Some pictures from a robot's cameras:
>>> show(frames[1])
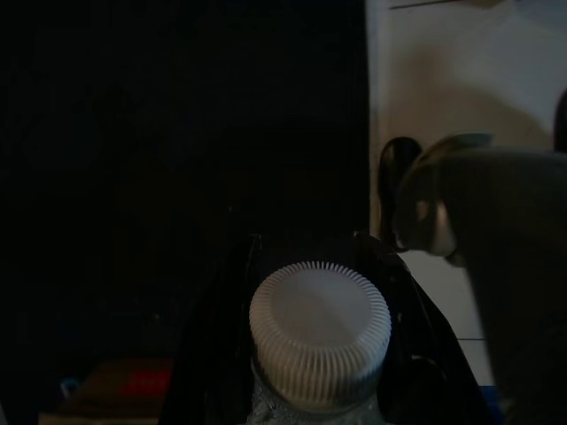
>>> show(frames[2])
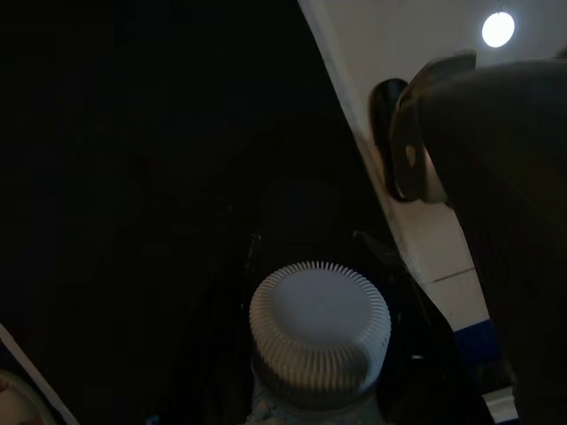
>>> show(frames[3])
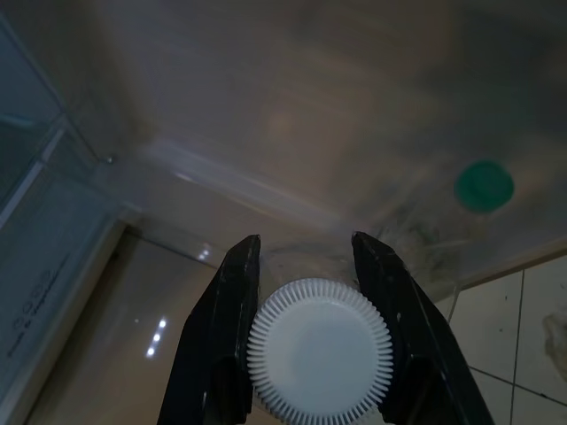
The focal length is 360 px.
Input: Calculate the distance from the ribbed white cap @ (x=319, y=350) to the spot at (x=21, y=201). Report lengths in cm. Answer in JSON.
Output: {"estimate_cm": 43.9}
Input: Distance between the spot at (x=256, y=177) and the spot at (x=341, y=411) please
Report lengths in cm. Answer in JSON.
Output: {"estimate_cm": 29.9}
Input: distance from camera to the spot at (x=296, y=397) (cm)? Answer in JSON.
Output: {"estimate_cm": 6.8}
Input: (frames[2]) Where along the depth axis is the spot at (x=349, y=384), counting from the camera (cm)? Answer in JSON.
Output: {"estimate_cm": 7.4}
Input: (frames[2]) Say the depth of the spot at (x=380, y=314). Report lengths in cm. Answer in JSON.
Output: {"estimate_cm": 7.0}
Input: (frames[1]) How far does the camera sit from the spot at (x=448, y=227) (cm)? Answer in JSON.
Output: {"estimate_cm": 23.4}
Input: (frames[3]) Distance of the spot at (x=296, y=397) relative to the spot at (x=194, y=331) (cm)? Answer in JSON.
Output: {"estimate_cm": 2.4}
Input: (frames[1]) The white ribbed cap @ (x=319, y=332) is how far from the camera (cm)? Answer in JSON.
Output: {"estimate_cm": 6.6}
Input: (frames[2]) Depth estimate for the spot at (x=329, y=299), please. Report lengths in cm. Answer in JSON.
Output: {"estimate_cm": 7.1}
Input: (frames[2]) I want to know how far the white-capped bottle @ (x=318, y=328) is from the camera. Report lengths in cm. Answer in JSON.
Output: {"estimate_cm": 6.8}
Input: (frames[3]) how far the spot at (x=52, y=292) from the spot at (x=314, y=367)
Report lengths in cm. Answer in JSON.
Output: {"estimate_cm": 54.5}
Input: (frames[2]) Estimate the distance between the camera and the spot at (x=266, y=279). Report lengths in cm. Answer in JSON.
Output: {"estimate_cm": 7.5}
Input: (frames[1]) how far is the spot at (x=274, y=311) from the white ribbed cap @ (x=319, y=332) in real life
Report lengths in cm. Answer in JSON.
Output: {"estimate_cm": 1.0}
